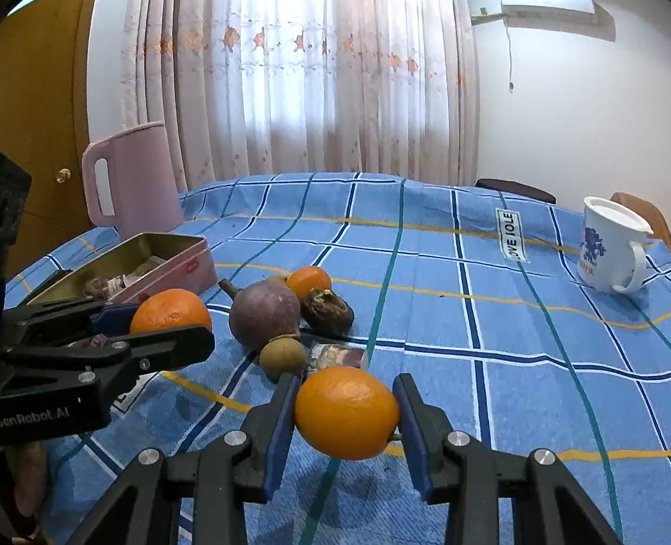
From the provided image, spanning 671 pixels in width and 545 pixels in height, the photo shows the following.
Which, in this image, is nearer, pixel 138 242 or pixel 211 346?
pixel 211 346

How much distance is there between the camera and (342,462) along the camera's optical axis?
12.2 cm

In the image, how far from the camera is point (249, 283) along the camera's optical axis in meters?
0.28

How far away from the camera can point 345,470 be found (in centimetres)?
11.8

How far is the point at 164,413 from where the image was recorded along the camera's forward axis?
0.15m

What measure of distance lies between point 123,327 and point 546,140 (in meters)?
2.63

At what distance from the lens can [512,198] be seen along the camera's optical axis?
378 mm

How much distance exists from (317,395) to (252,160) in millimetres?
1264

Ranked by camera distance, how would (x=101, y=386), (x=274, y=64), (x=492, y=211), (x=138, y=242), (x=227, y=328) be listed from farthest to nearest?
(x=274, y=64) → (x=492, y=211) → (x=138, y=242) → (x=227, y=328) → (x=101, y=386)

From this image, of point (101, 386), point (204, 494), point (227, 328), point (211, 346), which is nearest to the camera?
point (204, 494)

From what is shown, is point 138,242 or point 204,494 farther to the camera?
point 138,242

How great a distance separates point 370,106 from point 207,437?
1647 mm

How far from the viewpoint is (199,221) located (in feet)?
1.66

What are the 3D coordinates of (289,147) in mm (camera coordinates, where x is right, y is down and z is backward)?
(-215, -589, -1290)

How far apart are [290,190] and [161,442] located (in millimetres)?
428

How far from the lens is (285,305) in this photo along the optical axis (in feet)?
0.61

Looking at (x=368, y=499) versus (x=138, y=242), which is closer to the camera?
(x=368, y=499)

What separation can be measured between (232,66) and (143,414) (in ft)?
4.13

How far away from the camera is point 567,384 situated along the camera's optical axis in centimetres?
14.2

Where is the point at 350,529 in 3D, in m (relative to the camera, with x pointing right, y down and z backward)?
(0.006, 0.107, -0.090)

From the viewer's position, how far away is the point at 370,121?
1.45 meters

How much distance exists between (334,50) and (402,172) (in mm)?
859

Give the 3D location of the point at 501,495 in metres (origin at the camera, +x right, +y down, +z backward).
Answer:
(0.047, 0.061, -0.055)
